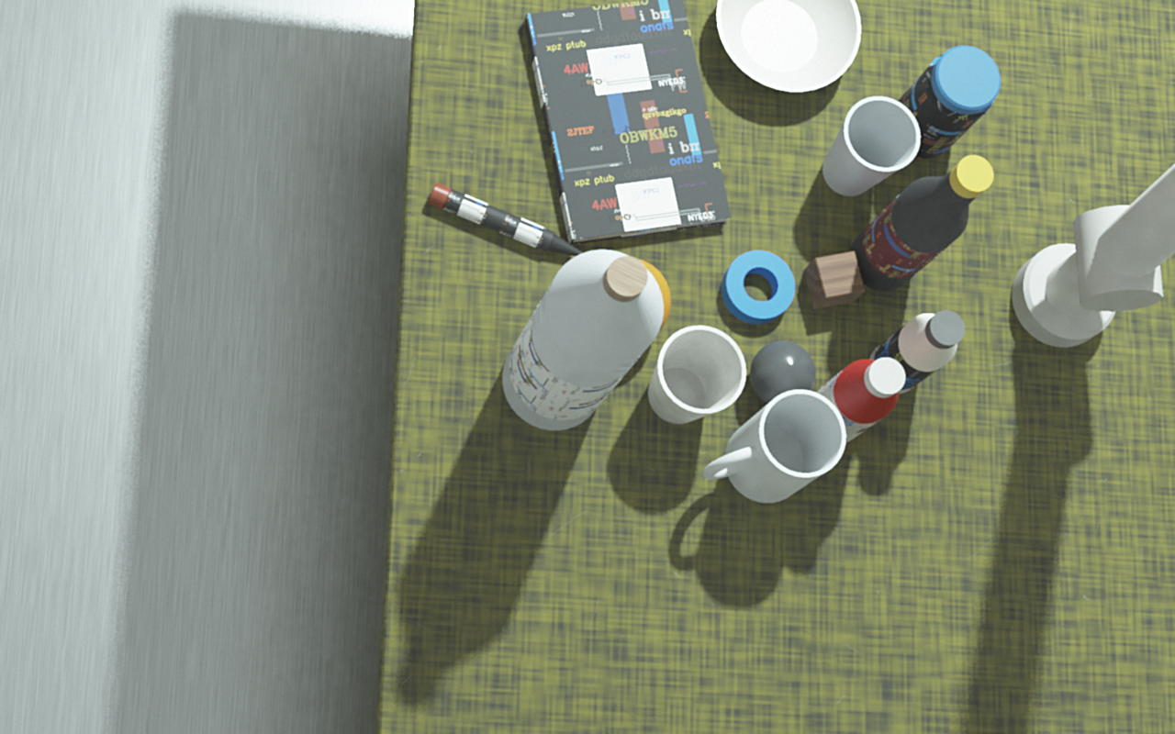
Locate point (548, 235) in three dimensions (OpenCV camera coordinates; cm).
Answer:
(-3.4, -11.3, 179.4)

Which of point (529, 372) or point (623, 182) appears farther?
point (623, 182)

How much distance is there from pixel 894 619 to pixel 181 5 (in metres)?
1.24

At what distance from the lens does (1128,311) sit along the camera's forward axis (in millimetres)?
1901

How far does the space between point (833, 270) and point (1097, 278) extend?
0.737ft

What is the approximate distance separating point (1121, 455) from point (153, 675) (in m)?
1.10

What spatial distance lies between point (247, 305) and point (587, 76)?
0.75 metres

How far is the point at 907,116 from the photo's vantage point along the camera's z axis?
180.3 cm

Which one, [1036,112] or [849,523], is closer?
[849,523]

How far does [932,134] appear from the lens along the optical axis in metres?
1.84

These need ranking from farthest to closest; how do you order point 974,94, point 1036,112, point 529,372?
point 1036,112, point 974,94, point 529,372

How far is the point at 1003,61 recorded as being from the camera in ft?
6.37

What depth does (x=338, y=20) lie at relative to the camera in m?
2.55

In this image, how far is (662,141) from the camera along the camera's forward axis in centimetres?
183.7

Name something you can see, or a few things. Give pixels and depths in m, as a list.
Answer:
- bottle [923,345]: 1.733 m
- cup [696,374]: 1.802 m

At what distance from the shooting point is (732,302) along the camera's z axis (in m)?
1.81

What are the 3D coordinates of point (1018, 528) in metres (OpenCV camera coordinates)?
(0.378, 0.142, 1.829)

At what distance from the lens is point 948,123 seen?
181.1 cm
